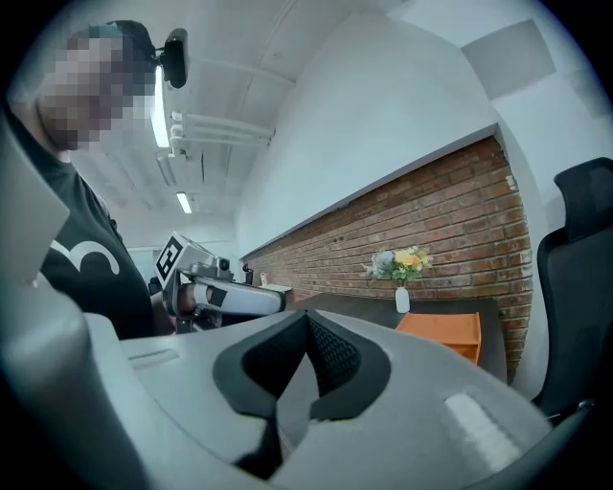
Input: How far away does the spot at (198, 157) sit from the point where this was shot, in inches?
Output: ~68.5 in
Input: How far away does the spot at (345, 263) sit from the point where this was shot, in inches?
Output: ~41.4 in
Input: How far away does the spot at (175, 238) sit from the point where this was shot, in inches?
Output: ~5.9 in
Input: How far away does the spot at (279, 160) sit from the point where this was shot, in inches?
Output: ~60.0 in
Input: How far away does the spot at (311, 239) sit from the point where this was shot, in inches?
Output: ~53.9 in
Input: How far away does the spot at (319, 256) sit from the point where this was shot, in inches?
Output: ~50.8 in
